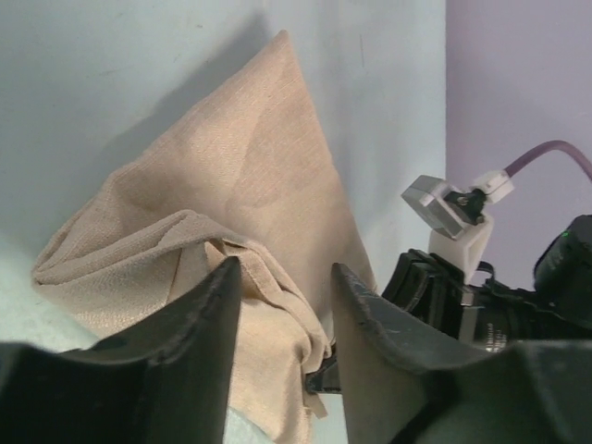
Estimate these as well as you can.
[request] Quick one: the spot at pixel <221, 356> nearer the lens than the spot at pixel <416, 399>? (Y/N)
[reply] N
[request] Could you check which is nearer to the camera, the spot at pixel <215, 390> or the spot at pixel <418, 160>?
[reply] The spot at pixel <215, 390>
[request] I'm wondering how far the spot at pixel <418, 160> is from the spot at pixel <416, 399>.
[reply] 46.7 cm
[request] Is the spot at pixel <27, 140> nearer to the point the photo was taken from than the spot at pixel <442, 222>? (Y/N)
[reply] Y
